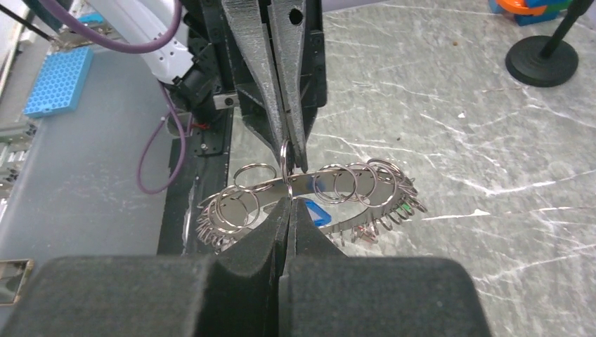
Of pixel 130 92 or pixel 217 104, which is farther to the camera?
pixel 130 92

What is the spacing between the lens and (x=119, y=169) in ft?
2.069

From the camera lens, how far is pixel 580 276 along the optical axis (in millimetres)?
409

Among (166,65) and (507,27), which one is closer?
(166,65)

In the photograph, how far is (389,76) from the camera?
606 mm

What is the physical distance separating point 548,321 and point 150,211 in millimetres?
647

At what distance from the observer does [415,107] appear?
1.853 ft

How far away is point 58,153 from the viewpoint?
2.250ft

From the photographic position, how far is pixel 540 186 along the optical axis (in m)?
0.466

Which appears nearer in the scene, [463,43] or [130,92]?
[463,43]

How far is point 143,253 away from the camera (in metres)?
0.540

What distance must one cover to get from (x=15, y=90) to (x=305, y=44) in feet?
9.549

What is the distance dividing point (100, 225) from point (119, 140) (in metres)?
0.189

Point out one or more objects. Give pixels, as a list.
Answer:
- keyring [351,184]

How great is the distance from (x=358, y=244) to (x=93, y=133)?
0.636 metres

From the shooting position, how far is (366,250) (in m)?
0.477

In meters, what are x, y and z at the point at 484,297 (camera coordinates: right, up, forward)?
(0.251, -0.181, 0.419)

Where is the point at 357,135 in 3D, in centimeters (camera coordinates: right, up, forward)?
(9.9, 5.8, 56.3)
